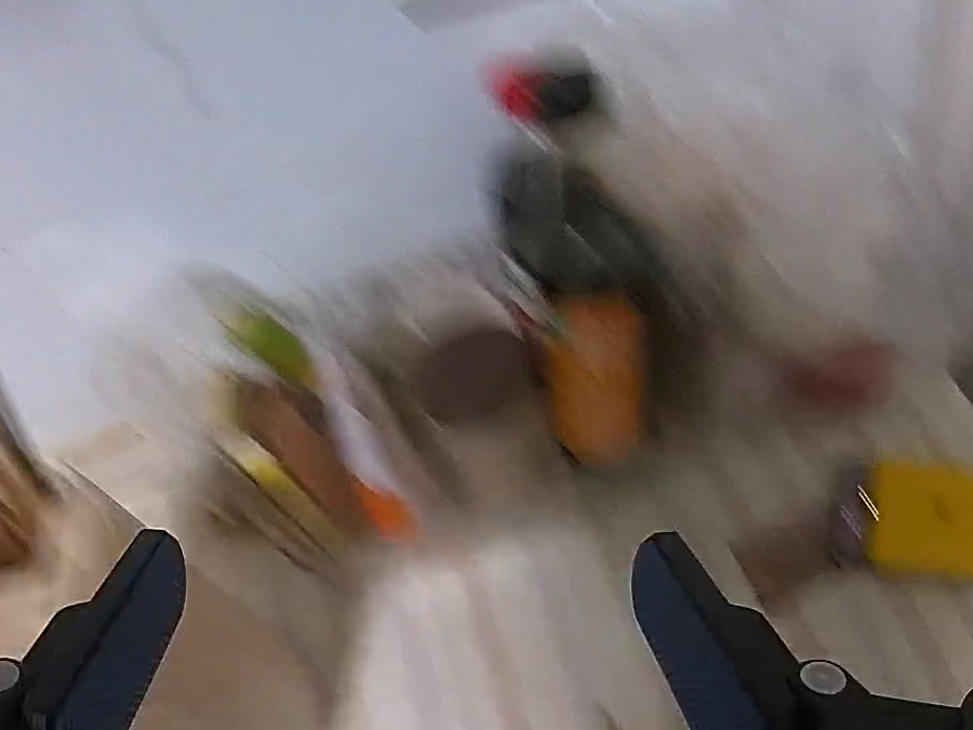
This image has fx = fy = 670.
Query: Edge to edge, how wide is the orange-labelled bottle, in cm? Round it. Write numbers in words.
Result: five centimetres
